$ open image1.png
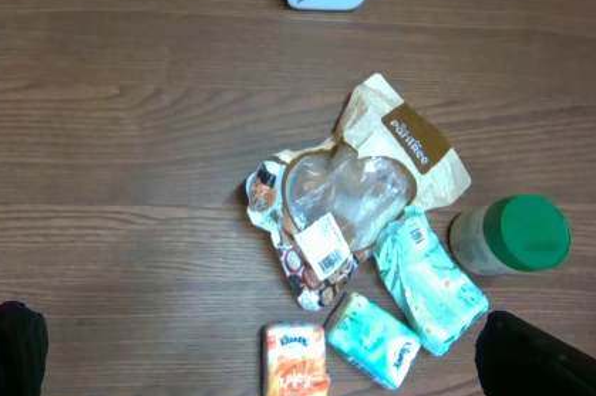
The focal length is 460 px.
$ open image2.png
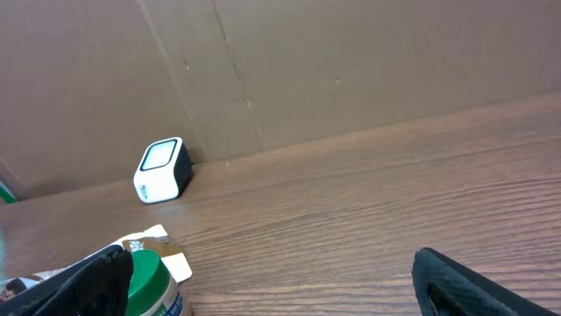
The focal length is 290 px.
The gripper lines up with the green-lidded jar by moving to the left.
